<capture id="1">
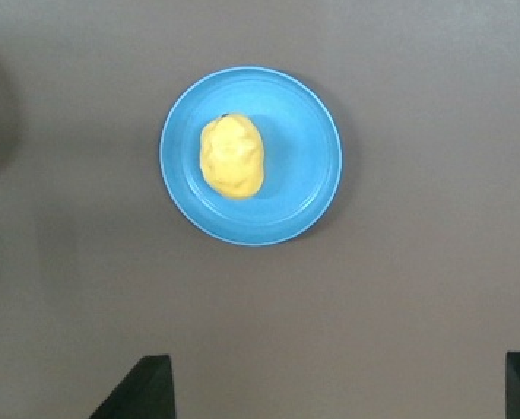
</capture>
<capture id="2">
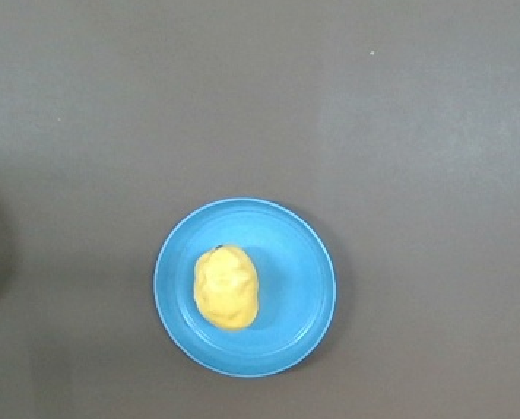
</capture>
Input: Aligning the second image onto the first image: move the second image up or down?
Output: up
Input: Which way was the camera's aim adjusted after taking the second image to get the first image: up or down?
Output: down
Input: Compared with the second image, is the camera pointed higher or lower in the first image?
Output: lower
